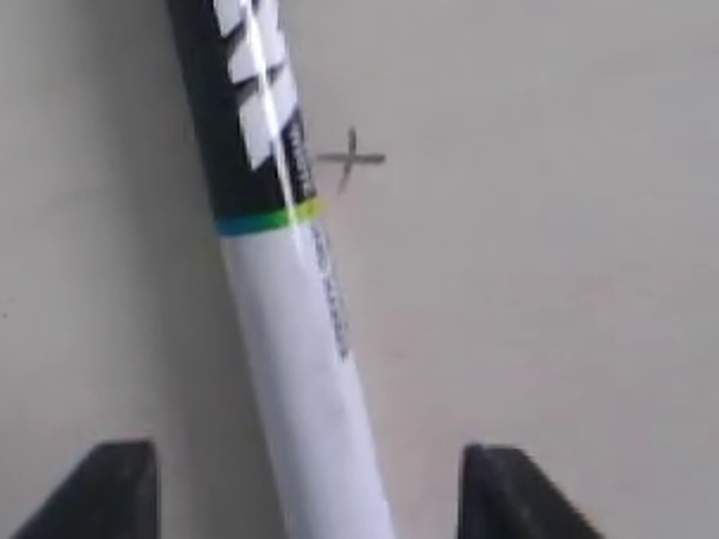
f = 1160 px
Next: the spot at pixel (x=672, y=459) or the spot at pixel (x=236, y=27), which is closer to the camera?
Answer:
The spot at pixel (x=236, y=27) is nearer.
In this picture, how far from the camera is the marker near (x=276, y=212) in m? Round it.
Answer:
Approximately 0.15 m.
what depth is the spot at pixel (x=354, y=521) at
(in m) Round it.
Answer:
0.17 m from the camera.
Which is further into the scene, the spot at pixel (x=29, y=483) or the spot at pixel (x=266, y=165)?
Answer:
The spot at pixel (x=29, y=483).
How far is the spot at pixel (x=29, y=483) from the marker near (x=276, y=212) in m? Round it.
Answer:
Best guess: 0.06 m.
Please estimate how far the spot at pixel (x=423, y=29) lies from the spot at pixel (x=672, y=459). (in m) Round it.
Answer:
Roughly 0.07 m in a straight line.
